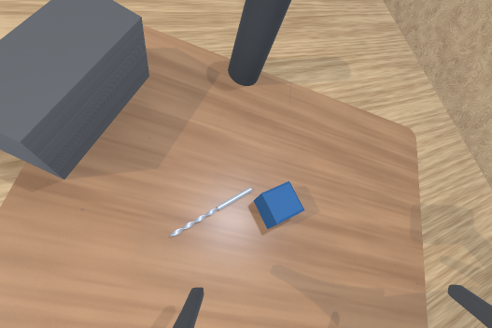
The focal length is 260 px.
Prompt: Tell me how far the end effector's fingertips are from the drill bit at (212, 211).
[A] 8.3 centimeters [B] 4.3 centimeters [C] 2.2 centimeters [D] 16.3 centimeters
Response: A

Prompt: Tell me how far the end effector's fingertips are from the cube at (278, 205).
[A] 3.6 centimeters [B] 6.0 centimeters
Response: B

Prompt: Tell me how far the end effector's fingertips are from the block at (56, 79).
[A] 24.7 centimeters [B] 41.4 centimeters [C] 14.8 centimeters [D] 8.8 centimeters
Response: C

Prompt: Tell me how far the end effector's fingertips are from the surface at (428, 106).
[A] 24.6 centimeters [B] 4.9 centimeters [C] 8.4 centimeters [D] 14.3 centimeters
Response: A

